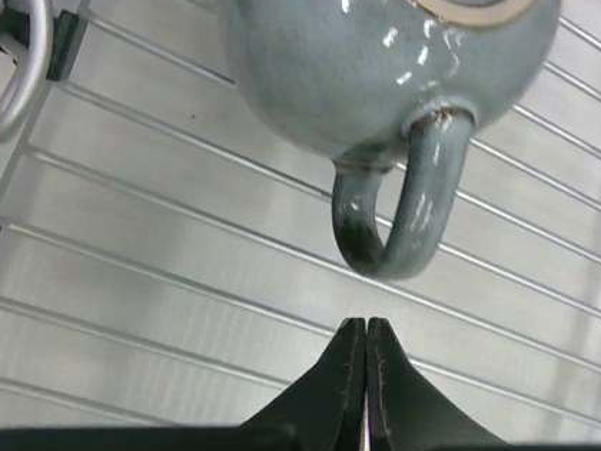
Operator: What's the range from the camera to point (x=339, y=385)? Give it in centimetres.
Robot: approx. 9.5 centimetres
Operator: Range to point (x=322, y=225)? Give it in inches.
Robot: approx. 9.9 inches
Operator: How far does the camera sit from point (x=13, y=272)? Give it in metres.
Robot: approx. 0.223 metres
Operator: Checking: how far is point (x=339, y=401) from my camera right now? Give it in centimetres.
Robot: approx. 8.8 centimetres
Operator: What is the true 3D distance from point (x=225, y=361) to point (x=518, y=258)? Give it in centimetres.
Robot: approx. 15.5 centimetres
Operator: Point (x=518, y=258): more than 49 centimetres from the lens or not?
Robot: no
